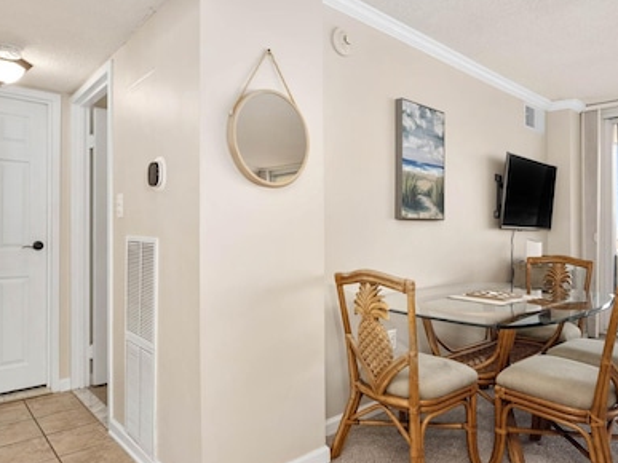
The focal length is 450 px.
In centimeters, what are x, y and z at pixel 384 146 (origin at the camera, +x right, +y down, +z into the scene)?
(48, -54, 283)

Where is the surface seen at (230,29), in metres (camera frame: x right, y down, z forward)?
(-0.32, -0.83, 1.83)

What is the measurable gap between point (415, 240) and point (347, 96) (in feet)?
3.56

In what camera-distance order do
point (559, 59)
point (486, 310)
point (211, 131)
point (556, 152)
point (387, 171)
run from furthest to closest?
point (556, 152)
point (559, 59)
point (387, 171)
point (486, 310)
point (211, 131)

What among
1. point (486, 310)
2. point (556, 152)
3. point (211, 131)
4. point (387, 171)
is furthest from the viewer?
point (556, 152)

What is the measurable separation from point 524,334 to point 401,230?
1120 mm

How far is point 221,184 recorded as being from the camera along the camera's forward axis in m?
1.80

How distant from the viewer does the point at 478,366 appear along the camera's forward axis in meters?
2.61

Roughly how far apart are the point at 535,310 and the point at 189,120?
74.4 inches

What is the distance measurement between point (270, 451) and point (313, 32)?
1916mm

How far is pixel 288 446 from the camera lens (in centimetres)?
201

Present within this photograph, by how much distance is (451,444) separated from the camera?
233cm

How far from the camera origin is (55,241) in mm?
3229

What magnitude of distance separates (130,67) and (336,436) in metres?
2.19

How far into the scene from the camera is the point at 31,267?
10.4 feet

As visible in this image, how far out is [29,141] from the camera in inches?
124

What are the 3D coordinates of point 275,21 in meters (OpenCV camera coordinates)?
(-0.15, -0.93, 1.97)

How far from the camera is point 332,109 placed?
99.5 inches

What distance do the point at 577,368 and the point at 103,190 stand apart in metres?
3.18

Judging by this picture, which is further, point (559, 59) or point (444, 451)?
point (559, 59)

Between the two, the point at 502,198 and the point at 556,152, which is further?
the point at 556,152

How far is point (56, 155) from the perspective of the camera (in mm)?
3238

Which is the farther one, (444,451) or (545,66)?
(545,66)
